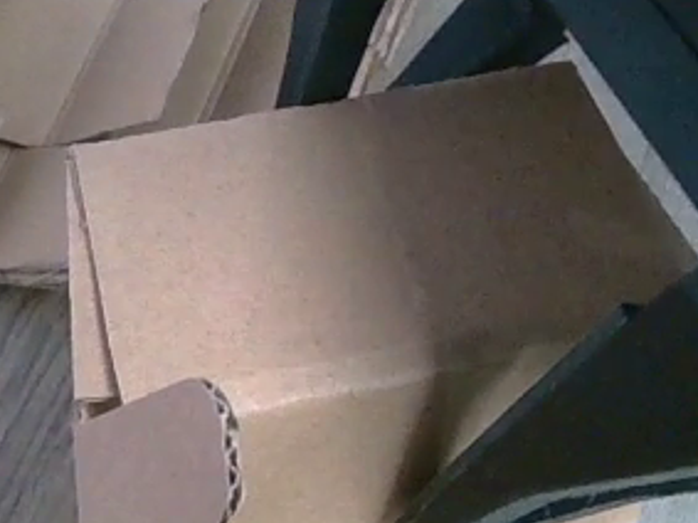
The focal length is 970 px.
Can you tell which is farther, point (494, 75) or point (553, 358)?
point (494, 75)

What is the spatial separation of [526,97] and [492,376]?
0.175 ft

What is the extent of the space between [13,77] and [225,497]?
0.315 meters

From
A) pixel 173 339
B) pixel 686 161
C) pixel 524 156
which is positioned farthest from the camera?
pixel 524 156

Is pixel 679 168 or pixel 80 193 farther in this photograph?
pixel 80 193

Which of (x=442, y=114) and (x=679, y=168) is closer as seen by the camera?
(x=679, y=168)

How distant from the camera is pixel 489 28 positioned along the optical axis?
18.7 centimetres

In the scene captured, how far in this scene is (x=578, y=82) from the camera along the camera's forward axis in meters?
0.175

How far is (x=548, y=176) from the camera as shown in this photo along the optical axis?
161mm

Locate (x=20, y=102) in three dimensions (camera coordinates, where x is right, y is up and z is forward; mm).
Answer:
(-127, 62, 369)

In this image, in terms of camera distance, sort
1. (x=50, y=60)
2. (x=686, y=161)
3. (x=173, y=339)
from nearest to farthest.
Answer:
(x=686, y=161) < (x=173, y=339) < (x=50, y=60)

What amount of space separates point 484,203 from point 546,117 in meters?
0.023

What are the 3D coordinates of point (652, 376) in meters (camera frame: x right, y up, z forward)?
(0.033, -0.013, 0.109)

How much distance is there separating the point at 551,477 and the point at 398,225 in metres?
0.046

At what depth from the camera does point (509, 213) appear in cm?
15.6

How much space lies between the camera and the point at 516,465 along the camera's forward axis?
0.431 feet

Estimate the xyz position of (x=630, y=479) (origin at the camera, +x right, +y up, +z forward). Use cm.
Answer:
(3.3, -2.6, 11.6)

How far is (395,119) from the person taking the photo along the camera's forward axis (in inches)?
6.56

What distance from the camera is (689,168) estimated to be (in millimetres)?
103

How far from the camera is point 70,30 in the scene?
38.9cm

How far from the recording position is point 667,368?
107 mm

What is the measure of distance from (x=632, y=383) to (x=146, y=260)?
0.239 feet

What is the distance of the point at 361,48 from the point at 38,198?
207 mm
